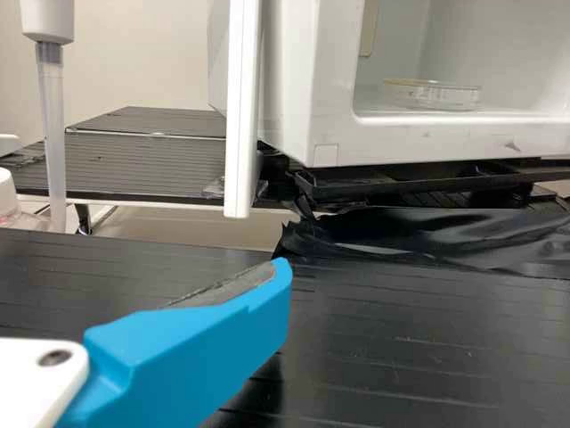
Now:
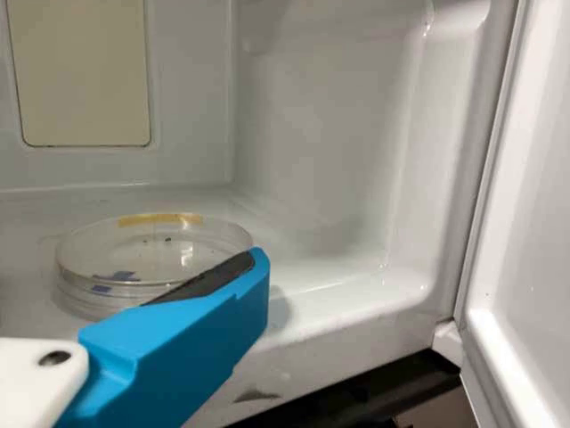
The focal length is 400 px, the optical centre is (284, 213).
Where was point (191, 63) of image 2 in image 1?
out of view
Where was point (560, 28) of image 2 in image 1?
out of view
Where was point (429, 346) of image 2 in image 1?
out of view
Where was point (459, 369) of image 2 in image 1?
out of view
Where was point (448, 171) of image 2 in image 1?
out of view
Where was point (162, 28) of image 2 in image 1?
out of view
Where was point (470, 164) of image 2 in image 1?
out of view
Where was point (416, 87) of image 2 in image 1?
out of view
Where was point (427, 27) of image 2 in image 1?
out of view
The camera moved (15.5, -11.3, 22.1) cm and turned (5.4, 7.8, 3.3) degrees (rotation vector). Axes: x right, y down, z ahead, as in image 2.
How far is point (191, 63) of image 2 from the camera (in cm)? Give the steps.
Same point in image 1: out of view, so can't triangulate
Depth by eye ≈ 38.5 cm
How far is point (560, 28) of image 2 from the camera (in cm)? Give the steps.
Same point in image 1: out of view, so can't triangulate
Depth by eye ≈ 14.6 cm
